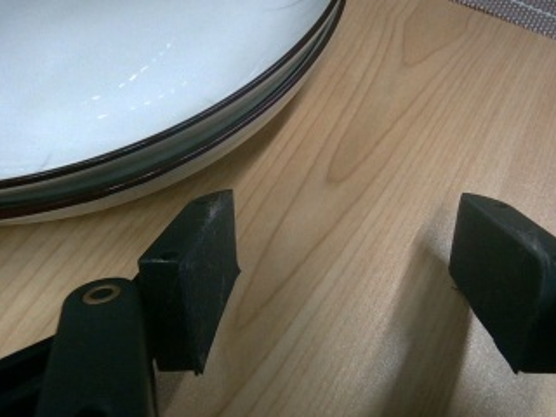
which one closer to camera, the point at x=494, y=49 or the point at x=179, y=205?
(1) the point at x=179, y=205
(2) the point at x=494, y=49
1
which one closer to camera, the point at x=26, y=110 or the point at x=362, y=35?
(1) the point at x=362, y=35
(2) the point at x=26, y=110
2
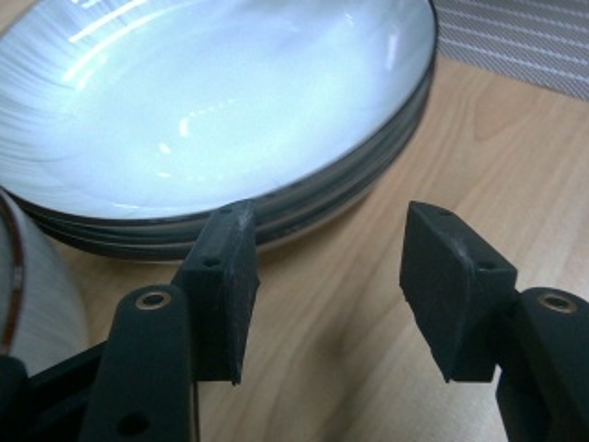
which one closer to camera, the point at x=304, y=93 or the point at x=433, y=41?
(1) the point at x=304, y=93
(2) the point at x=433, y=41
2
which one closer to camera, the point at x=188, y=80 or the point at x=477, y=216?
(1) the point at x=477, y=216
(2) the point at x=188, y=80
1
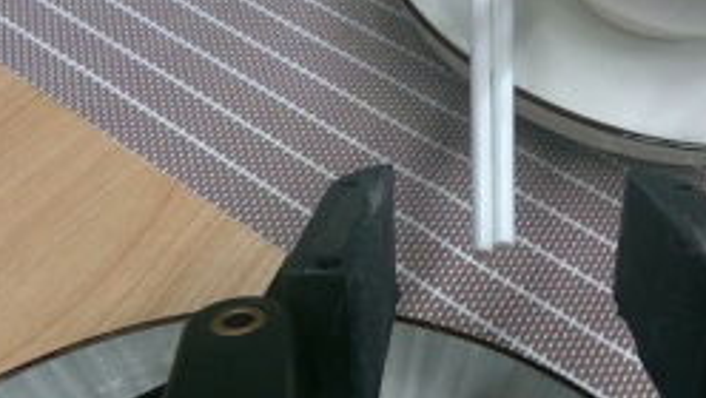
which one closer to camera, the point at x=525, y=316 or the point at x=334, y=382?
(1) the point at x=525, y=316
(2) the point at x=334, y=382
2
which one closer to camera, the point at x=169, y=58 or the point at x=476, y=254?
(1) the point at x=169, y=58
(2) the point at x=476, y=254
2
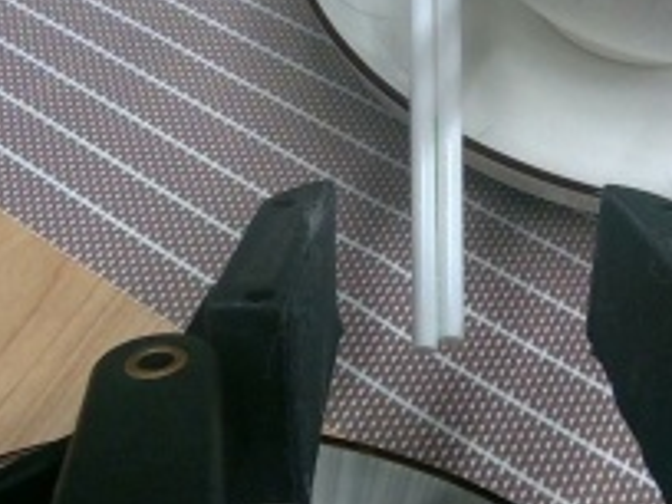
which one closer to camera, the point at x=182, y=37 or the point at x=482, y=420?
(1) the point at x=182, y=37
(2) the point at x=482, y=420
2
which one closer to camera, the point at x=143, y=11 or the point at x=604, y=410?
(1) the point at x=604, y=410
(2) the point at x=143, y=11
1
